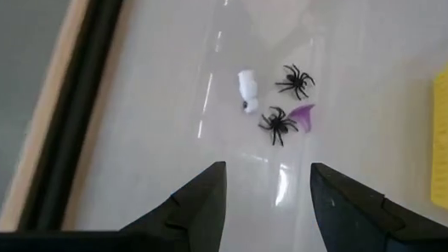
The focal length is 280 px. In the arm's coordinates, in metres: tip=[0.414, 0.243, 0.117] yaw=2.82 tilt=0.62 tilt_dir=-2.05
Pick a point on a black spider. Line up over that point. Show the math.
Black spider: pixel (279, 122)
Where the gripper would land: (242, 187)
Gap right in the image ≈ 0.031 m
Gap up in the image ≈ 0.055 m
Image right, in the arm's axes = (cos(yaw), sin(yaw)) = (cos(2.82), sin(2.82)) = (-0.949, 0.316)
Image up, in the arm's axes = (-sin(yaw), cos(yaw)) = (-0.316, -0.949)
Move = gap right × image right + gap up × image up = 0.031 × (-0.949, 0.316) + 0.055 × (-0.316, -0.949) = (-0.047, -0.042) m
Target = tip + move = (0.414, 0.243) + (-0.047, -0.042) = (0.367, 0.201) m
Length of the move = √((-0.047)² + (-0.042)²) = 0.063 m
Lined up to begin with (within 0.02 m)? 0.063 ≥ 0.02, so no
